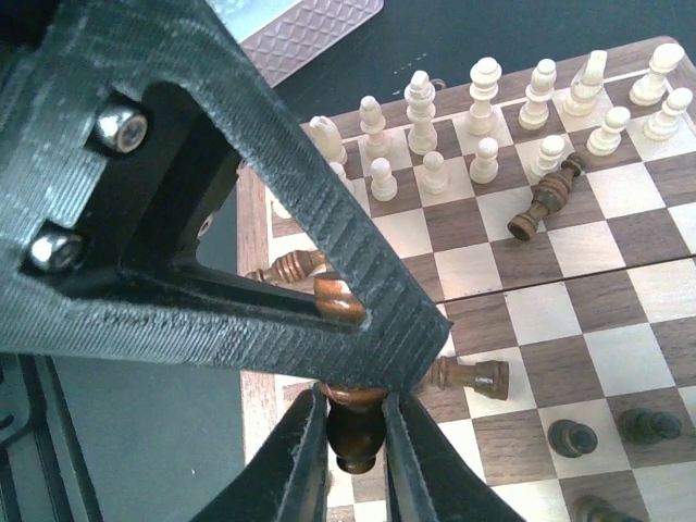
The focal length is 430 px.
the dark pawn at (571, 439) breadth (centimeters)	1.5
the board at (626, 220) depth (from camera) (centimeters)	22.1
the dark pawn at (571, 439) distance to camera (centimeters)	16.7
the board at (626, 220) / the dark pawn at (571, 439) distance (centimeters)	12.2
